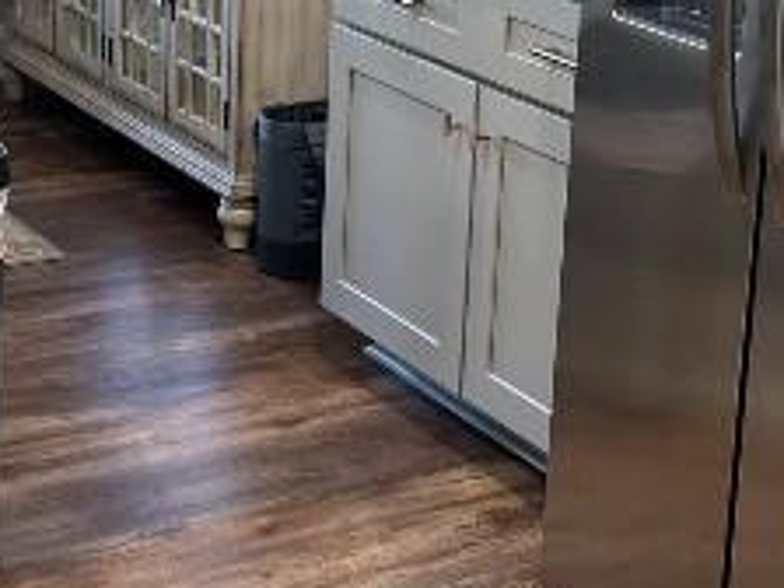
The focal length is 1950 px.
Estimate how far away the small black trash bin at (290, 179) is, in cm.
420.3
